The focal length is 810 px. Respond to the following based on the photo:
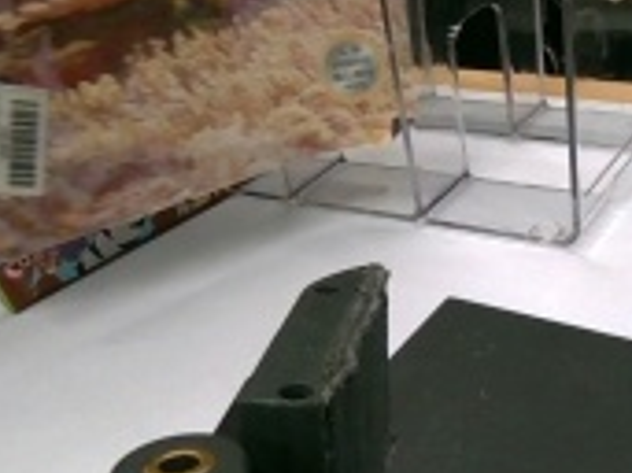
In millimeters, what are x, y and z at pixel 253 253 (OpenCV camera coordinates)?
(-27, 8, 390)

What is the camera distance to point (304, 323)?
9.1cm

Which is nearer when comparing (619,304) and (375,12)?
(619,304)

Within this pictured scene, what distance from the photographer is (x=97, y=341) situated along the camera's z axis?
13.91 inches

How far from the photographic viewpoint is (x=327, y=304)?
95mm

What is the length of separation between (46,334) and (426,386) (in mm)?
205

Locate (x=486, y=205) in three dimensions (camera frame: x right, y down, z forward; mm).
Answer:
(81, -15, 378)

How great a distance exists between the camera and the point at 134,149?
1.201ft

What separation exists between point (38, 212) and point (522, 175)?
22.1cm

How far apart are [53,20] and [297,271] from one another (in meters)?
0.136

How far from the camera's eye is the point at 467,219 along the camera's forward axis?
14.57 inches

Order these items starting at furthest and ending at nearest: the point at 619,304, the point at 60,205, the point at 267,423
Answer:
1. the point at 60,205
2. the point at 619,304
3. the point at 267,423

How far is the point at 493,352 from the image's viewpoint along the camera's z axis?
0.734 ft

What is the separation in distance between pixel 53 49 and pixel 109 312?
0.358 ft

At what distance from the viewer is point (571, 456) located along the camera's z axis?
0.603 ft

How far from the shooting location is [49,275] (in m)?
0.396

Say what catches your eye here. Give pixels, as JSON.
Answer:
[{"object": "clear plastic stand", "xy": [567, 86]}]
